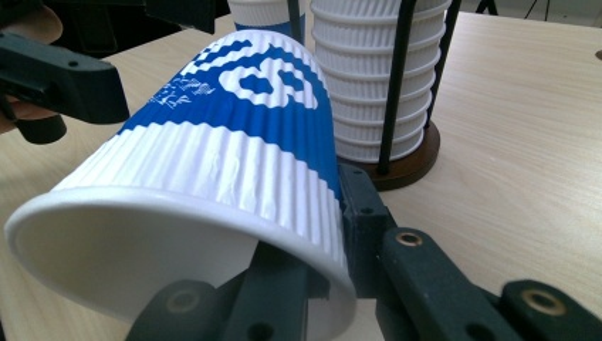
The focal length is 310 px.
For the point at (538, 74) and the point at (507, 264), which is farther from the camera? Tell me briefly. Answer: The point at (538, 74), it's more distant.
For the point at (54, 107) and the point at (369, 219), which is farther from the camera? Tell me briefly. Answer: The point at (54, 107), it's more distant.
For the point at (557, 152) and the point at (31, 115), which is farther from the camera? Tell me briefly. Answer: The point at (557, 152), it's more distant.
how far away is the point at (398, 115) from the camera in this shot
Tell me briefly. Answer: Its depth is about 18.7 cm.
What is the distance between the point at (54, 107) and the point at (31, 115), measured point to point? Tell me briefly. Answer: About 10.3 cm.
Report the point-to-point distance between the point at (398, 115) and the point at (369, 219). Tell me briefly. Answer: 12.9 cm or so.
If I drew a straight line from the point at (557, 152) to the point at (538, 74), how long would it be? Tell me briefly. Answer: Around 13.0 cm, point to point.
